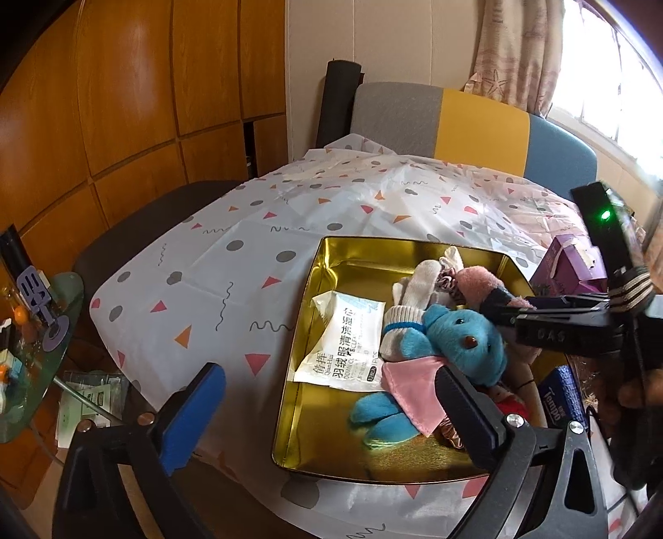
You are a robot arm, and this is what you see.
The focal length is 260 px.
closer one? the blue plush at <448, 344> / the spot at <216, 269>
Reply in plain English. From the camera's viewpoint, the closer of the blue plush at <448, 344> and the spot at <216, 269> is the blue plush at <448, 344>.
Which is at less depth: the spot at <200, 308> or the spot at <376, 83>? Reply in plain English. Looking at the spot at <200, 308> and the spot at <376, 83>, the camera sits closer to the spot at <200, 308>.
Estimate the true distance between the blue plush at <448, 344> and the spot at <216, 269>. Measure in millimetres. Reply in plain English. The Euclidean distance from the blue plush at <448, 344> to the spot at <216, 269> measures 338 mm.
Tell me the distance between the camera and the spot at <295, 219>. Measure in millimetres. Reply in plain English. Judging by eye, the spot at <295, 219> is 470 mm from the camera.
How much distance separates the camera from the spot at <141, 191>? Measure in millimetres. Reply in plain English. In this image, the depth of the spot at <141, 191> is roughly 671 mm.
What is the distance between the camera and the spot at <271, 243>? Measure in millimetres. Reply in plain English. The estimated depth of the spot at <271, 243> from the camera is 416 mm.
